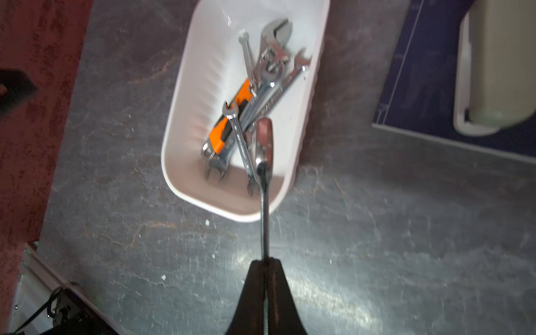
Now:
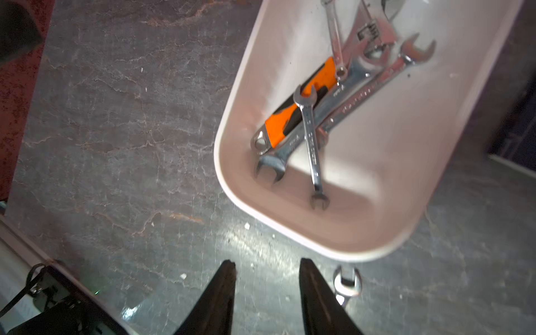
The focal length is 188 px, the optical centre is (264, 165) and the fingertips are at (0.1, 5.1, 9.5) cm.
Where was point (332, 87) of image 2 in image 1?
[251, 99]
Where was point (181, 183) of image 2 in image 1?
[158, 197]
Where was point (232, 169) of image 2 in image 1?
[182, 175]
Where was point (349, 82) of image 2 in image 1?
[261, 92]
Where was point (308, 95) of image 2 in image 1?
[231, 108]
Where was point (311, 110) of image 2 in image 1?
[236, 119]
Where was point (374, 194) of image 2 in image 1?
[290, 173]
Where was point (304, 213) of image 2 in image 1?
[245, 201]
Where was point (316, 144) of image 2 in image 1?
[244, 144]
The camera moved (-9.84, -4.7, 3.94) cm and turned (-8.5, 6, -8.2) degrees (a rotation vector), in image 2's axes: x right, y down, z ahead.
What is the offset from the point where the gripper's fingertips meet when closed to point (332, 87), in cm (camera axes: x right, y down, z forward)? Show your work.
In image 1: (251, 99)
Lens distortion: small
With the camera's turn undone = (251, 99) rotated by (8.5, -6, 8.2) degrees = (242, 62)
Shift in x = 242 - 332 = -90 px
Pixels from centre = 242 - 264 = -22 px
Depth = (focal length * move right - pixels from centre * move ahead) / shift = (188 * (-9.84) - (-22) * 3.94) / (-90) = (-1849.92 - (-86.68)) / (-90) = -1763.24 / (-90) = 19.6 cm
Right of the camera ~ 7.1 cm
Down from the camera ~ -7.6 cm
From the fingertips = (right, down, depth) - fingertips = (7.1, -7.6, 19.6) - (0.1, 5.1, 9.5) = (7.0, -12.7, 10.1) cm
Between the fingers? no
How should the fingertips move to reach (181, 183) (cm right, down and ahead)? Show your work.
In image 1: (158, 197)
Lens distortion: small
With the camera's turn undone = (158, 197) rotated by (8.5, -6, 8.2) degrees = (130, 152)
Shift in x = 130 - 181 = -51 px
Pixels from centre = 130 - 264 = -134 px
Depth = (focal length * move right - pixels from centre * move ahead) / shift = (188 * (-9.84) - (-134) * 3.94) / (-51) = (-1849.92 - (-527.96)) / (-51) = -1321.96 / (-51) = 25.9 cm
Right of the camera ~ -11.5 cm
Down from the camera ~ 2.3 cm
From the fingertips = (right, down, depth) - fingertips = (-11.5, 2.3, 25.9) - (0.1, 5.1, 9.5) = (-11.6, -2.8, 16.4) cm
Between the fingers? no
